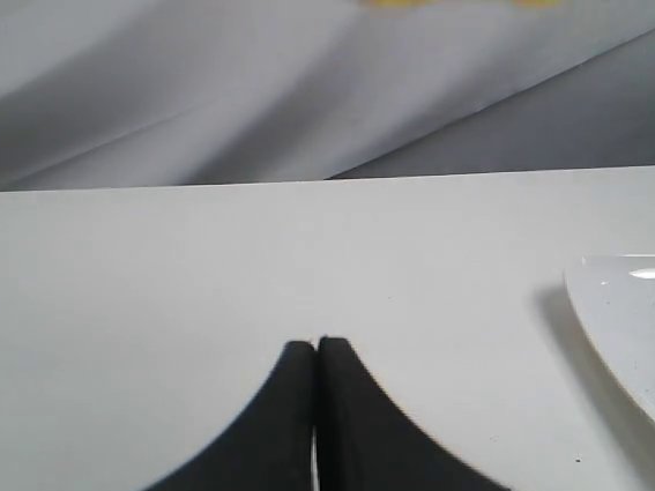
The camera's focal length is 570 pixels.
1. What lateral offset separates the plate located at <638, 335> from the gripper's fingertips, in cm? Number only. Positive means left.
-22.3
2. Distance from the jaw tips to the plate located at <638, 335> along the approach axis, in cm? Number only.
25.1
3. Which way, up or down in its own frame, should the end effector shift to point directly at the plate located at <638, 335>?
down
